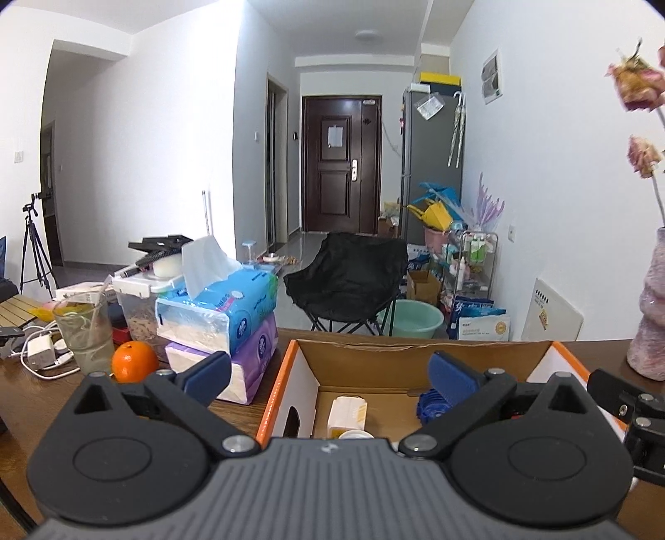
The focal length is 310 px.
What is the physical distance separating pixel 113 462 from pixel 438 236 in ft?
8.264

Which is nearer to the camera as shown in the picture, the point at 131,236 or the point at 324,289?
the point at 324,289

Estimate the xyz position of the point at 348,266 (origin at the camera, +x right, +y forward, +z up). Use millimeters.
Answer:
(92, 1658, 55)

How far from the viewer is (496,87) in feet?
5.057

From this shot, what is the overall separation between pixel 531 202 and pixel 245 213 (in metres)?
2.377

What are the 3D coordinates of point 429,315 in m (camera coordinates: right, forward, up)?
(0.613, 1.857, -0.235)

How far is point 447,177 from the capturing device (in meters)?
2.636

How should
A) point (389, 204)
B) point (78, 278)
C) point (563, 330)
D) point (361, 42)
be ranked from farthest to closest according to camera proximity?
point (389, 204)
point (361, 42)
point (78, 278)
point (563, 330)

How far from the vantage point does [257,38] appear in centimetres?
240.2

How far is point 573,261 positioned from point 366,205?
12.165ft

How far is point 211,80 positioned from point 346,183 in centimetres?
263.1

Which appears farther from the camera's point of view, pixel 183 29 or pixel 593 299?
pixel 183 29

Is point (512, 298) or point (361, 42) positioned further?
point (361, 42)

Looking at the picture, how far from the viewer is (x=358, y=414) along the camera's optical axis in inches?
10.46

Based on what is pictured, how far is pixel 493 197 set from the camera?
6.079ft

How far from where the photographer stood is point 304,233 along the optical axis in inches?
181.75

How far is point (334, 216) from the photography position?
4626mm

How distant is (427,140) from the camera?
100.55 inches

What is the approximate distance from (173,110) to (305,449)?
305.6 cm

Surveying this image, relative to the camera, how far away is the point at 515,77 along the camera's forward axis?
1270 millimetres

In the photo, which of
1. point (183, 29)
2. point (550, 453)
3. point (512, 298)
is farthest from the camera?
point (183, 29)

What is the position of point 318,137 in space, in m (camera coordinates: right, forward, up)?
(-0.192, 4.268, 2.067)

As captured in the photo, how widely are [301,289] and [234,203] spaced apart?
1.422m
